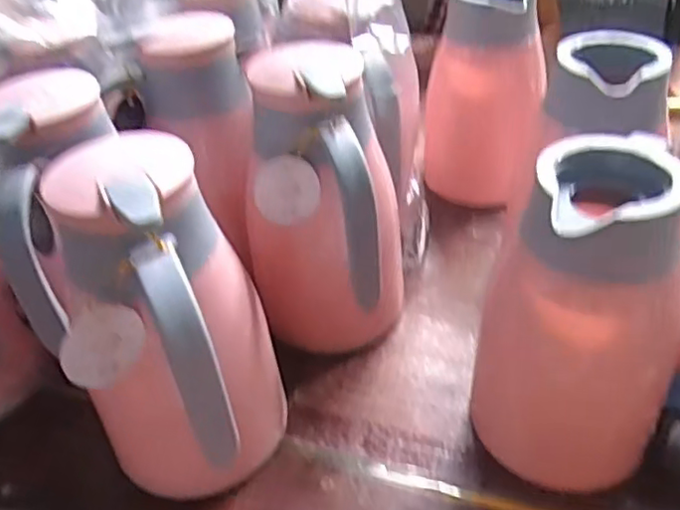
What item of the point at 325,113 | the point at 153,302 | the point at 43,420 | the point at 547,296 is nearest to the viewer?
the point at 153,302

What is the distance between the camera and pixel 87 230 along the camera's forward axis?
1.125 feet

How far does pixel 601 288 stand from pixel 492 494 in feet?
0.59

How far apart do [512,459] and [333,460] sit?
0.14m

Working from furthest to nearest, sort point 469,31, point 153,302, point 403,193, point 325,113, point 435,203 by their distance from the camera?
point 435,203 > point 469,31 > point 403,193 > point 325,113 > point 153,302

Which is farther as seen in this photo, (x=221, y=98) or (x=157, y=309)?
(x=221, y=98)

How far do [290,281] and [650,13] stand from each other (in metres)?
2.27

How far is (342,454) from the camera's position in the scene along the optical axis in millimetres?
502

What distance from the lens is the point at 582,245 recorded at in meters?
0.36

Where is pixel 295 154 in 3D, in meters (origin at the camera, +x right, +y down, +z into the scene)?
(-0.032, -0.073, 0.465)

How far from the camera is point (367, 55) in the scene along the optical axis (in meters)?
0.54

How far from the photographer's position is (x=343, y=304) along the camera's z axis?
56.1 cm

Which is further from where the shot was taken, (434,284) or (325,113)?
(434,284)

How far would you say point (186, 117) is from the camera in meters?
0.58

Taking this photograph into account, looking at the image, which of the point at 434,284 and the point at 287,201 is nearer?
the point at 287,201

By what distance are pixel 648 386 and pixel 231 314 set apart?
0.929 feet

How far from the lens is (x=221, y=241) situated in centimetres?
42.5

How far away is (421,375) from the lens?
1.813 feet

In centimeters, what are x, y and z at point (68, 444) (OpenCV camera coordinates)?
(-22.0, 15.3, 51.4)

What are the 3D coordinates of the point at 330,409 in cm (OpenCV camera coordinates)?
(-0.8, 13.0, 53.8)

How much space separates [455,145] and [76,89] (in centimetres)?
42.3

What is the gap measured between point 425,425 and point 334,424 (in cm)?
7.5

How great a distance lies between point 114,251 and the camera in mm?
347
